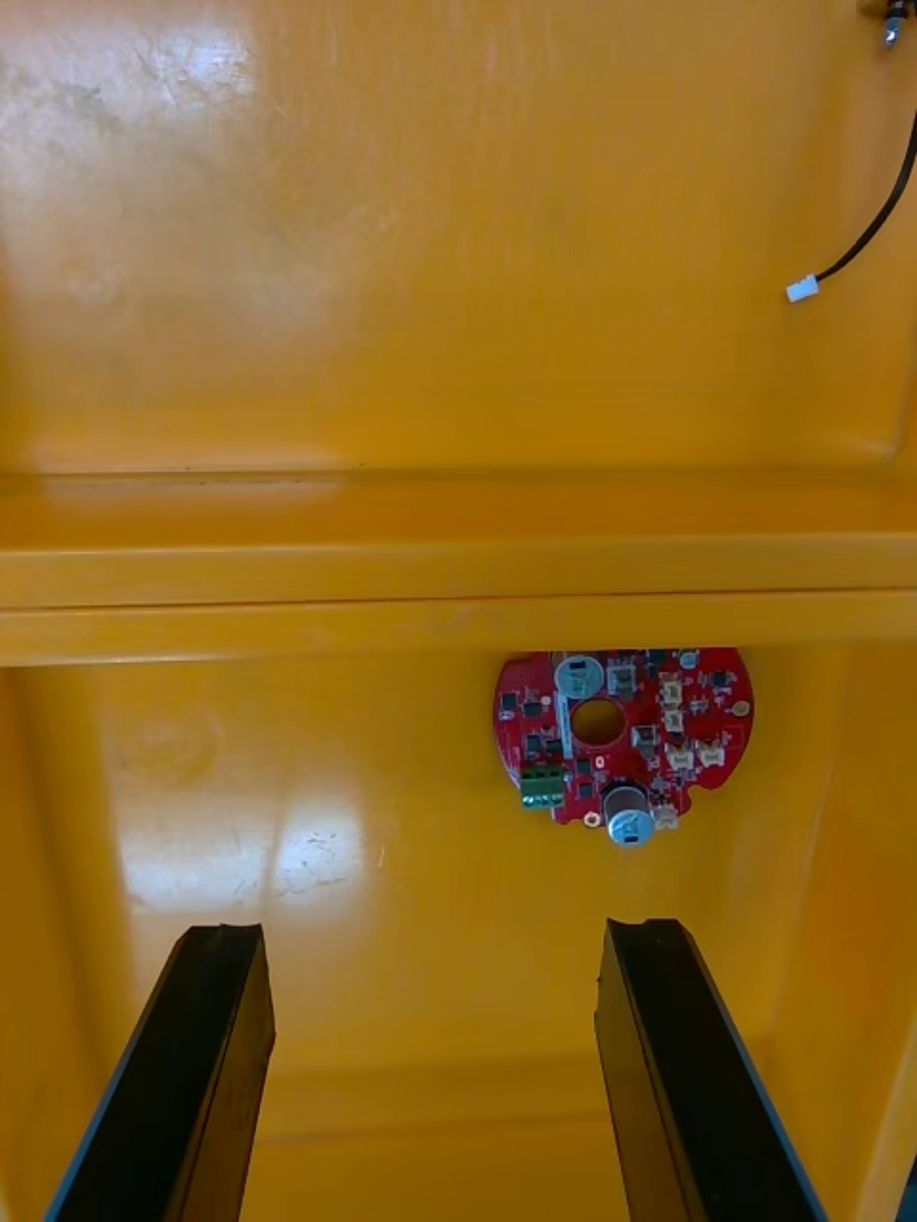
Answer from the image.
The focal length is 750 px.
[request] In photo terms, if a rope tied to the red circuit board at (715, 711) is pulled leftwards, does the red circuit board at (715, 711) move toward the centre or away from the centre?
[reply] toward the centre
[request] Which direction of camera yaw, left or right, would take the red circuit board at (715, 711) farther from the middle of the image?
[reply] left
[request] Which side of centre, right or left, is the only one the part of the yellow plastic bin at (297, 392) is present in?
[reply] left
